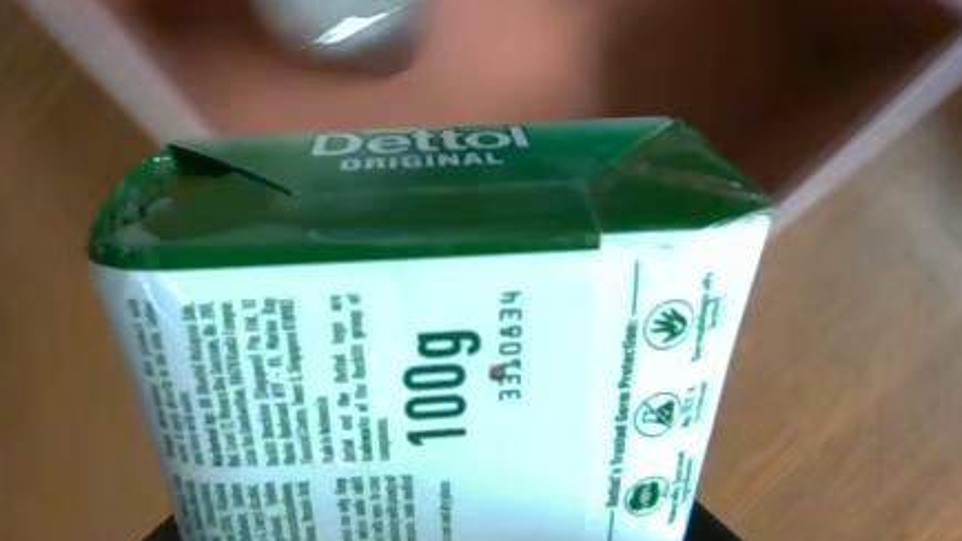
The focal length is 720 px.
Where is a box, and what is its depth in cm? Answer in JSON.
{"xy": [426, 309], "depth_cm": 5.5}
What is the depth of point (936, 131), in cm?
28.8
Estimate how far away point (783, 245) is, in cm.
29.8
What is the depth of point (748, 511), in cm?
31.8
